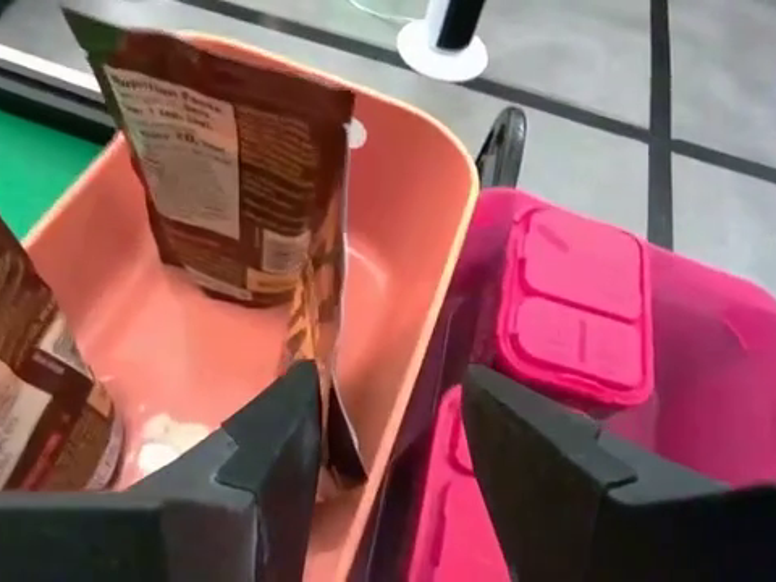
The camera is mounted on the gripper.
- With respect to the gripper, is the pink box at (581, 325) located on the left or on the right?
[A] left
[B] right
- B
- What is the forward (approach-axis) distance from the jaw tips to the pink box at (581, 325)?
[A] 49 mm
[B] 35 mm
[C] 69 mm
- A
